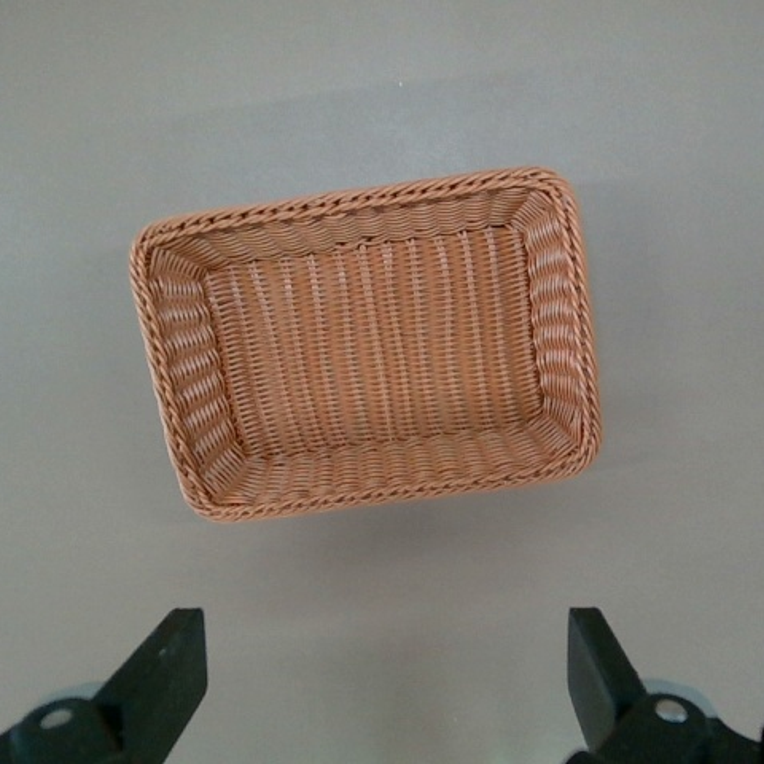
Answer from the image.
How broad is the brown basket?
24.1 cm
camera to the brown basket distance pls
53.2 cm
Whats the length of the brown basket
33.8 cm
